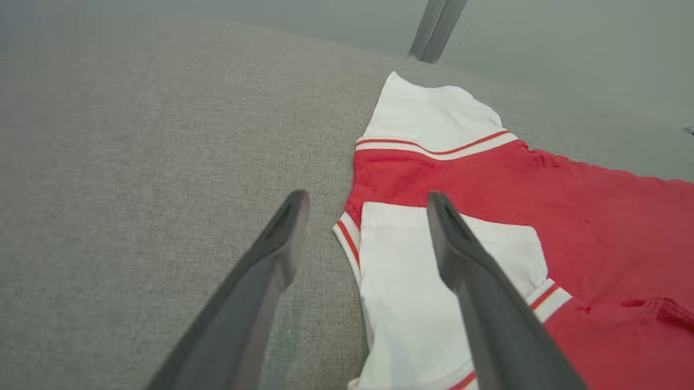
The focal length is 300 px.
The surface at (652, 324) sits 198 millimeters from the camera.
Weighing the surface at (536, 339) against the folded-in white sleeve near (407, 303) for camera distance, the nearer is the surface at (536, 339).
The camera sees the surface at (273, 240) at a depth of 82 millimeters.
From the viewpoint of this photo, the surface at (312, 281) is 180 millimeters away.
